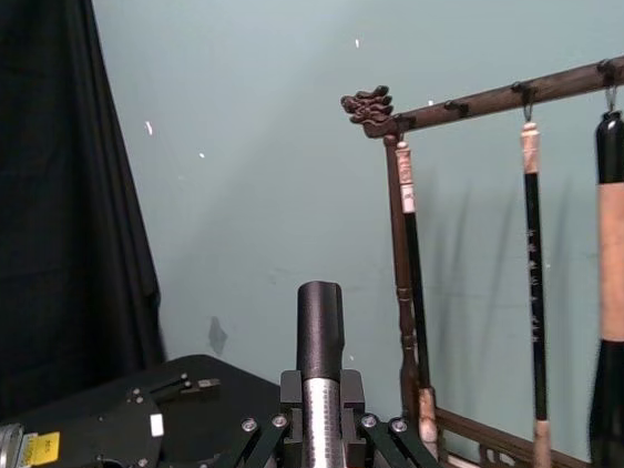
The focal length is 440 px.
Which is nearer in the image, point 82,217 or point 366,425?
point 366,425

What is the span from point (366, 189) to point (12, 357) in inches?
27.93

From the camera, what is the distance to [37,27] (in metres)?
0.822

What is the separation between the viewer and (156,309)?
93.3 cm

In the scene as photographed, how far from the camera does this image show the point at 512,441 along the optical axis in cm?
29.9

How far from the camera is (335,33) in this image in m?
0.492

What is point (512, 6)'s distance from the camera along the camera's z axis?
36.0 centimetres

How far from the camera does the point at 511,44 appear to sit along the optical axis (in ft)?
1.199

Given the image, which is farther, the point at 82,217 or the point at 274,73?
the point at 82,217

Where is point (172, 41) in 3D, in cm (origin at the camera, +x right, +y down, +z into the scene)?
(-23.2, -32.0, 72.4)

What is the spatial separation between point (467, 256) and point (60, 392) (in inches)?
31.51

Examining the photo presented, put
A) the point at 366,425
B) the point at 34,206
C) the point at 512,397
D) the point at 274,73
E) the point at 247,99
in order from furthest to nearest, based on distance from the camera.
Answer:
the point at 34,206 → the point at 247,99 → the point at 274,73 → the point at 512,397 → the point at 366,425

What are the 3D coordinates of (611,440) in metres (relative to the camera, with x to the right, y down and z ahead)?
(0.158, 0.110, 0.231)

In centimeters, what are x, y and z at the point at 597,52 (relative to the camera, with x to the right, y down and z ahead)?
(20.8, -13.1, 32.4)

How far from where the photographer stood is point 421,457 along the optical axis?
0.426 ft

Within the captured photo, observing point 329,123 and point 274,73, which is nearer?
point 329,123

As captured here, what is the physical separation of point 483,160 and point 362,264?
18.6cm

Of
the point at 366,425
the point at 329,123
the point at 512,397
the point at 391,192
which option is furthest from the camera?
the point at 329,123

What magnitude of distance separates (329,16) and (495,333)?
1.244 feet

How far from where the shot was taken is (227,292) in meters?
0.736

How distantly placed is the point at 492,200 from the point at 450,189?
42 mm

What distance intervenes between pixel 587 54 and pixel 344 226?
288 mm

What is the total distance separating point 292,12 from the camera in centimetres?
53.2
